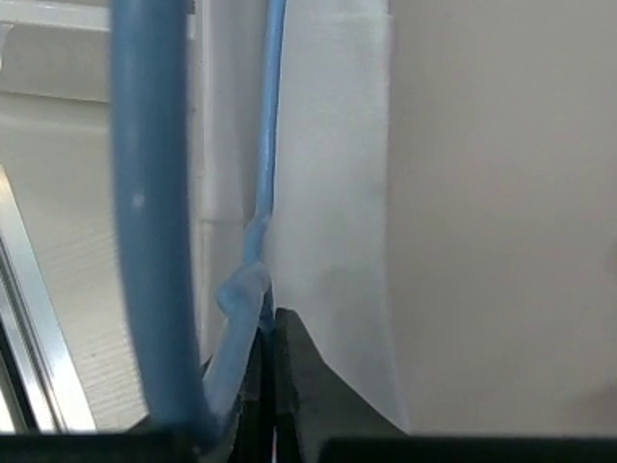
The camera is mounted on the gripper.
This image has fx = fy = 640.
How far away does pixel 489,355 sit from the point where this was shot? It's 437 mm away.
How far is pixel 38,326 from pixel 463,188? It comes to 299 mm.
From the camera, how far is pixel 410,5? Its depth is about 467 mm.
